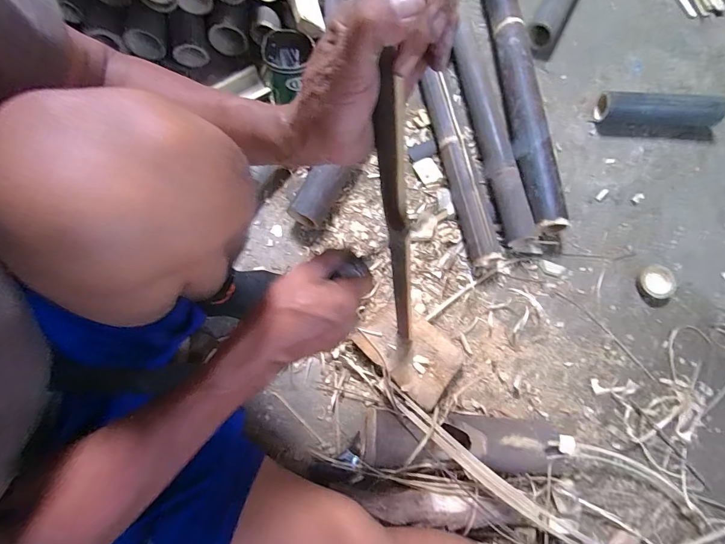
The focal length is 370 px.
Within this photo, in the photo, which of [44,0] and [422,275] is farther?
[422,275]

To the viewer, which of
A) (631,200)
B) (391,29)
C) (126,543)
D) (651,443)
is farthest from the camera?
(631,200)

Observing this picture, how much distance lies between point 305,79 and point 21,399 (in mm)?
295

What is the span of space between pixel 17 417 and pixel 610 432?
760 mm

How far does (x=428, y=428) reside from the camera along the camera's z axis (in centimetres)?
55.6

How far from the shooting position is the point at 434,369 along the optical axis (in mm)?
597

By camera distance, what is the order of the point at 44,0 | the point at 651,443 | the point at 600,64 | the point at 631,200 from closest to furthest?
the point at 44,0
the point at 651,443
the point at 631,200
the point at 600,64

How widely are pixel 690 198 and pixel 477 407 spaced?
0.601 m

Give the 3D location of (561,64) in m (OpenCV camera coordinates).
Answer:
(0.443, -0.461, 0.788)

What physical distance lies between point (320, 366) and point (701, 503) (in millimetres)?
651

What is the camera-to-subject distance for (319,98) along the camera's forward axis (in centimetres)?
23.4

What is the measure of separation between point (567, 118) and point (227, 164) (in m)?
0.811

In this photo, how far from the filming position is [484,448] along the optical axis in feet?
1.797

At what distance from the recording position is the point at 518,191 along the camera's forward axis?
0.659m

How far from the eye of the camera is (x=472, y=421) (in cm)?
58.6

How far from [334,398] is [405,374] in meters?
0.130

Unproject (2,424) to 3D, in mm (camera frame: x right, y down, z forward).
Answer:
(-235, 99, 250)

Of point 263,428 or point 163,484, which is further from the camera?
point 263,428

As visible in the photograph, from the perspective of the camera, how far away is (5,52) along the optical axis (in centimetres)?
23.0

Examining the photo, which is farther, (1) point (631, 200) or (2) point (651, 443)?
(1) point (631, 200)

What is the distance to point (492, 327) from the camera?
652 millimetres

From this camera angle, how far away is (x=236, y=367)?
0.293 metres

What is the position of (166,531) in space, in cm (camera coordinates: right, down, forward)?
(-19.6, 26.1, 38.1)
